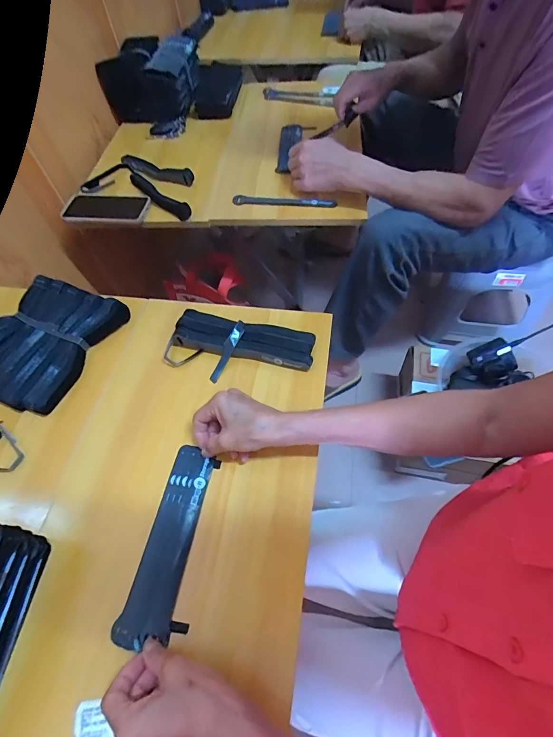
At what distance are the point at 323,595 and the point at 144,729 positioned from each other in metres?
0.23

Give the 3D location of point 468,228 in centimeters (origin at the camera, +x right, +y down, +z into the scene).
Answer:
(34.5, -25.2, 65.1)

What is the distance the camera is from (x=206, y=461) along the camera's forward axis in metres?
0.43

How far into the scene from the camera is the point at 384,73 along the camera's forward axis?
0.77 metres

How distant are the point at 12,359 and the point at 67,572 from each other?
30.1cm

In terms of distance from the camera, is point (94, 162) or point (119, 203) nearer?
point (119, 203)

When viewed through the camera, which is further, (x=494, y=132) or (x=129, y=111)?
(x=129, y=111)

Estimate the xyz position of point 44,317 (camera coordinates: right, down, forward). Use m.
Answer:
(-0.353, -0.078, 0.550)

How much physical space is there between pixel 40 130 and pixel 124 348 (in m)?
0.54

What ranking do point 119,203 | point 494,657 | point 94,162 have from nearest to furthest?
point 494,657 → point 119,203 → point 94,162

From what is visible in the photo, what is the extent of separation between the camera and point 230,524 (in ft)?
1.32

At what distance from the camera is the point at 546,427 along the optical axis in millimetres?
296

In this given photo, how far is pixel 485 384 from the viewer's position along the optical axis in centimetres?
77.6

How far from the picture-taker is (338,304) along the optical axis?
0.75m

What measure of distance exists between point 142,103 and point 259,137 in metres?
0.31

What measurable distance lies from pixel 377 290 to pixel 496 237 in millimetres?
234

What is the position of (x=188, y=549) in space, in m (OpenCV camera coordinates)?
(-0.095, 0.195, 0.391)

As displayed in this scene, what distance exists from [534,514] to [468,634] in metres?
0.12

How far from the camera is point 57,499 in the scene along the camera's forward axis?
1.382ft

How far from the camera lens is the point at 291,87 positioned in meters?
0.96

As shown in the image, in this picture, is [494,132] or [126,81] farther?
[126,81]

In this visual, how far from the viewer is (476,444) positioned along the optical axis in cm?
35.0

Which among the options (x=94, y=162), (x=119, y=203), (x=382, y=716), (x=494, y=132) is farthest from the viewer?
(x=94, y=162)
